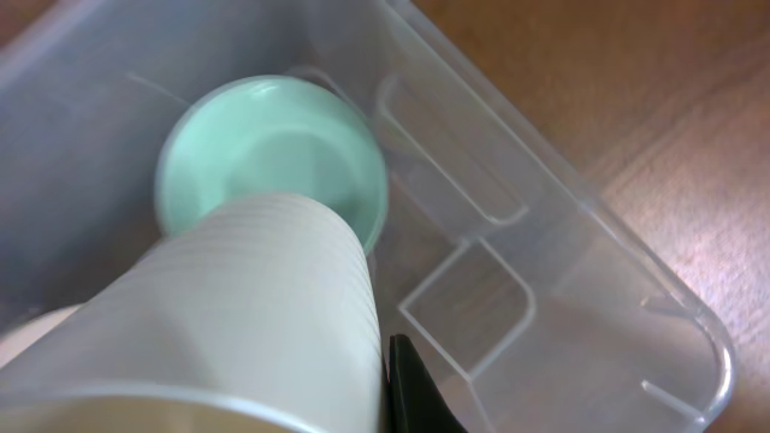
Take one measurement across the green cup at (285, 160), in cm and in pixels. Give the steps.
Real span ≈ 12.2 cm
Endpoints: (161, 149), (385, 170)
Span in the image = √((385 - 161)² + (170 - 149)²) = 225 px
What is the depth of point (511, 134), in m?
0.283
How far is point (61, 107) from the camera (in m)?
0.279
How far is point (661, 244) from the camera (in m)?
0.280
